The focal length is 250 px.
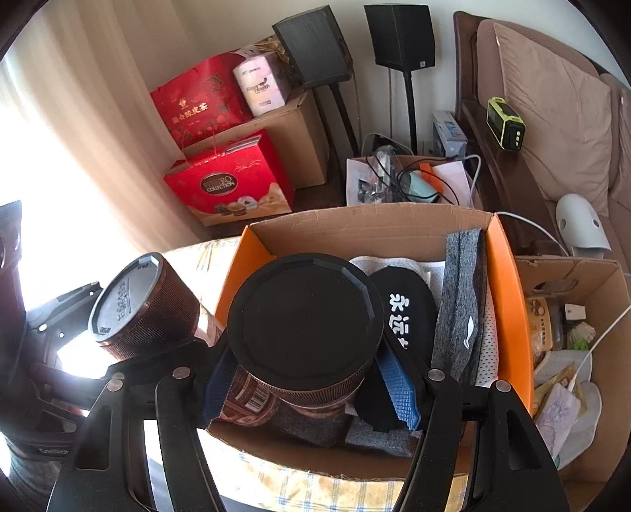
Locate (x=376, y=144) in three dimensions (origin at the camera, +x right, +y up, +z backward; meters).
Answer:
(0.231, 0.422, -0.839)

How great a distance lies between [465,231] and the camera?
0.805 ft

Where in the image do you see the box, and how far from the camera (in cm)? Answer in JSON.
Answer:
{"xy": [371, 226], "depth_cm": 27.8}

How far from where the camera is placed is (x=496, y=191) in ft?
1.305

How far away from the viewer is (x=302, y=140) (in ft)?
1.931

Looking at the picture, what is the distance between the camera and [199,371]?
0.240 ft

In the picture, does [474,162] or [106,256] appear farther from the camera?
[474,162]

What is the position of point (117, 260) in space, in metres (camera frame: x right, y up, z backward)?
(-0.474, -0.009, -0.446)

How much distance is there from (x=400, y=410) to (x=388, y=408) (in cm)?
13.2

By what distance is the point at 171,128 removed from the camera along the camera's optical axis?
1.726 ft

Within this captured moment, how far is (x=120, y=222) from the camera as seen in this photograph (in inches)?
17.30

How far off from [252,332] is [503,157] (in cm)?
59.7

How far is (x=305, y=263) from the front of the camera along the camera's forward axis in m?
0.111

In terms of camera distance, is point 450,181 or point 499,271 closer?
point 499,271

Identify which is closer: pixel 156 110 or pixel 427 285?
pixel 427 285

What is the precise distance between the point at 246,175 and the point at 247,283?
538 mm

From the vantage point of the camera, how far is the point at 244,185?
1.981 ft

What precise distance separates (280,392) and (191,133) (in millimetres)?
693
